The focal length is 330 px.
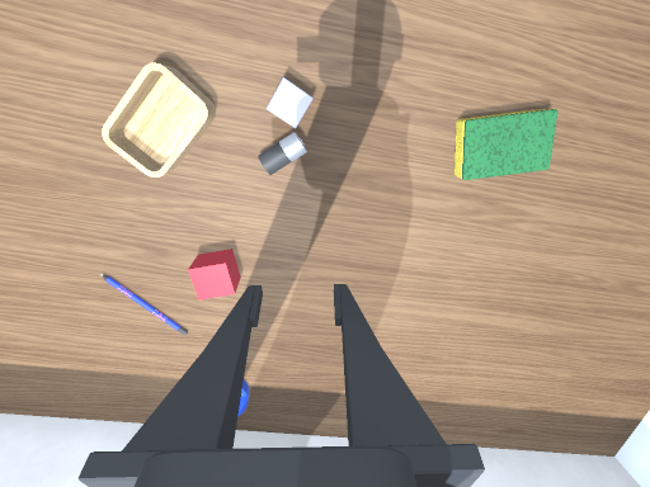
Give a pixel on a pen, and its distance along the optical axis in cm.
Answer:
[144,305], 45.1 cm

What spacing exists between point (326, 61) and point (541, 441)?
0.749m

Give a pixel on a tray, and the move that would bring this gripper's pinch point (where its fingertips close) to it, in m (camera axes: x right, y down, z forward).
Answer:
[158, 121], offset (-0.173, -0.153, 0.236)

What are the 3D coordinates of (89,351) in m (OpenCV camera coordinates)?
(-0.341, 0.157, 0.483)

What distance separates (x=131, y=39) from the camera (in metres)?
0.339

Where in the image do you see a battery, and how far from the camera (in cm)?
[282,154], 36.7 cm

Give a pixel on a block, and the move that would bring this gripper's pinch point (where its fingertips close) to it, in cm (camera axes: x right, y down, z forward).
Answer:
[290,103], offset (-2.5, -16.1, 20.8)

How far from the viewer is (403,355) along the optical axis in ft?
1.718

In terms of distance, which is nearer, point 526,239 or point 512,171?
point 512,171

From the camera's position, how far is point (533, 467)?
0.603 m

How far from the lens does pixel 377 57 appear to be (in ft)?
1.180

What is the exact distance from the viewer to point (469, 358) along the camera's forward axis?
0.534 meters

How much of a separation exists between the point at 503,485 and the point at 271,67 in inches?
28.51

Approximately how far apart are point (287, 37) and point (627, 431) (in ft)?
2.904

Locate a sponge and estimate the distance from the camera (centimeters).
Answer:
(504, 143), 37.8 centimeters

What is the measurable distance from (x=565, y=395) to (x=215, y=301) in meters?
0.613

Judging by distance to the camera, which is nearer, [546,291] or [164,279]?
[164,279]

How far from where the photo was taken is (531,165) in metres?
0.389

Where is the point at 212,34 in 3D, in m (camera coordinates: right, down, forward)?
(-0.115, -0.214, 0.342)

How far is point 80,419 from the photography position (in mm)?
531

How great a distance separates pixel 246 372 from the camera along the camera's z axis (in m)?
0.516
